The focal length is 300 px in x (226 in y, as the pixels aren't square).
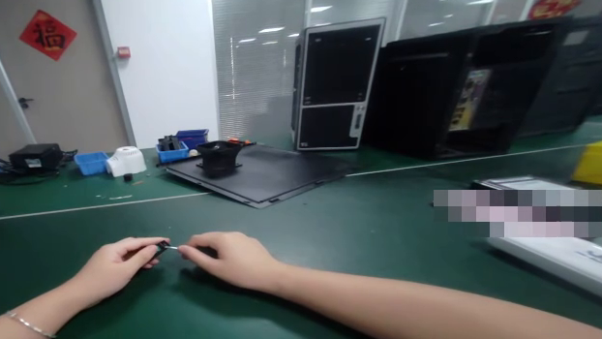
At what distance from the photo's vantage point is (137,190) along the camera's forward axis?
664 mm

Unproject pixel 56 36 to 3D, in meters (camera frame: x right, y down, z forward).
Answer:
(-1.992, -1.549, 2.255)

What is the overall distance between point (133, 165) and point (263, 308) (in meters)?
0.675

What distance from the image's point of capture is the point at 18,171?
2.487 ft

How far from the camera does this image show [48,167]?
80.9cm

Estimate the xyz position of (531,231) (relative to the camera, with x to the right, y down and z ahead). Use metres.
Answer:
(0.318, 0.129, 0.596)

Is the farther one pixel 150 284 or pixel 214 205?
pixel 214 205

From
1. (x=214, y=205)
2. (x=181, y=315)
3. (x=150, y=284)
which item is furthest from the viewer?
(x=214, y=205)

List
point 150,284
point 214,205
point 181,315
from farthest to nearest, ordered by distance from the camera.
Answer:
1. point 214,205
2. point 150,284
3. point 181,315

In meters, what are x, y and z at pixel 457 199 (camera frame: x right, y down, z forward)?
(0.252, 0.075, 0.662)

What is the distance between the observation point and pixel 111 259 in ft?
0.958

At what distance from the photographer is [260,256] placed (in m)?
0.332

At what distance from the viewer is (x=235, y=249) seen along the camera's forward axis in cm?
33.4

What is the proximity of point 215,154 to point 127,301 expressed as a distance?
0.554m

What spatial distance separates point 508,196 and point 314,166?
14.44 inches

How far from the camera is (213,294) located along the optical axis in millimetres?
317

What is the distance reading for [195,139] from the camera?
1035 millimetres

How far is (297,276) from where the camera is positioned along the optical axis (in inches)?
12.33

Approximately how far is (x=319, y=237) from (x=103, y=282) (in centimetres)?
33.0

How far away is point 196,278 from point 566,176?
76.1 cm

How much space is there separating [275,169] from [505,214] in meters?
0.424

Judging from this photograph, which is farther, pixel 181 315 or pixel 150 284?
pixel 150 284
